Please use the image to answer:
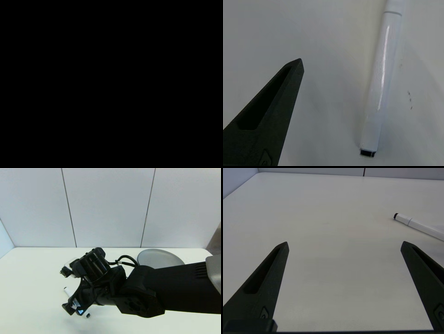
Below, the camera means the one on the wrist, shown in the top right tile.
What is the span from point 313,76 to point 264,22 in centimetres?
7.5

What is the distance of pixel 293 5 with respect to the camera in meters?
0.22

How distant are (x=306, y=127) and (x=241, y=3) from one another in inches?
5.50

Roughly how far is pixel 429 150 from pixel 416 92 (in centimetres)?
5.1

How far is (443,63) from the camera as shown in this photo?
186 millimetres

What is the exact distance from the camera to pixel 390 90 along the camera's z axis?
188 mm

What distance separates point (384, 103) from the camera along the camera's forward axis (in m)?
0.18

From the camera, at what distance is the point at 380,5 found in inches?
8.10

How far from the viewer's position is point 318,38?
0.673 feet

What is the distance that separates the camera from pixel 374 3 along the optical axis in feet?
0.68

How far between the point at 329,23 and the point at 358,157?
127 mm

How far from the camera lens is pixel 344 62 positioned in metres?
0.20

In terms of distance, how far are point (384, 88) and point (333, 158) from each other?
0.242 feet

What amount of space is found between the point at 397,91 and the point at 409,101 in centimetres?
1.4

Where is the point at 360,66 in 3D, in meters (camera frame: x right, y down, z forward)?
(0.025, -0.016, 0.195)

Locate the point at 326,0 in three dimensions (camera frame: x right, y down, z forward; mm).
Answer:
(-6, -84, 214)

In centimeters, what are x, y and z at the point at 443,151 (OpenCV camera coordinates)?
(9.5, 5.9, 17.3)

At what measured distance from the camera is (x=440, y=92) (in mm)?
181
